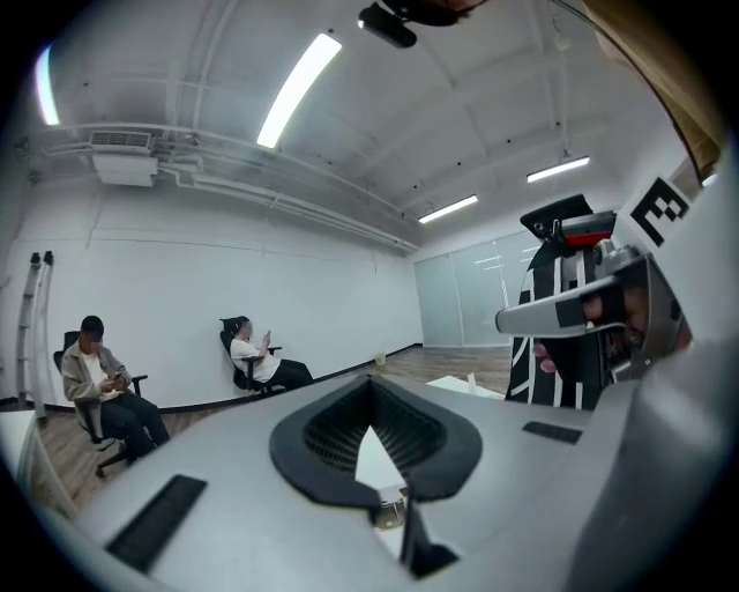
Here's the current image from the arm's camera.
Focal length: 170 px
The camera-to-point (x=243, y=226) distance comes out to 215 cm.
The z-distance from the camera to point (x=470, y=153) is 261 cm.
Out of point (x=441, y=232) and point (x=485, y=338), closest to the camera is point (x=485, y=338).
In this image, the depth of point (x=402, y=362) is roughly 354 cm.
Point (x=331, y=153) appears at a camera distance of 247 cm.
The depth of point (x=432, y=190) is 346 cm.
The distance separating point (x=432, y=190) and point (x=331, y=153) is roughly 228 cm.
